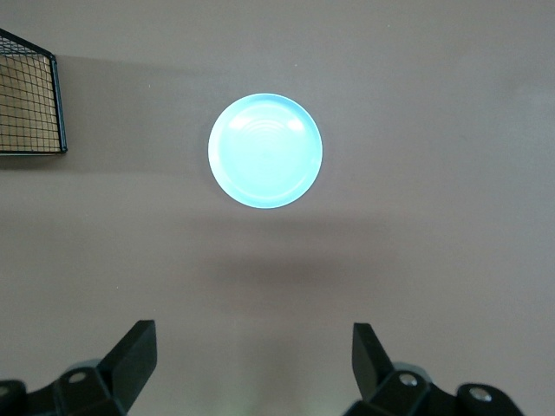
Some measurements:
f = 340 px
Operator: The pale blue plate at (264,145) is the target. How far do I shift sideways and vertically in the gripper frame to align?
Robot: left 1.0 cm / up 12.0 cm
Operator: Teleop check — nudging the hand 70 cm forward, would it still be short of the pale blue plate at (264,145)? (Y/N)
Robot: N
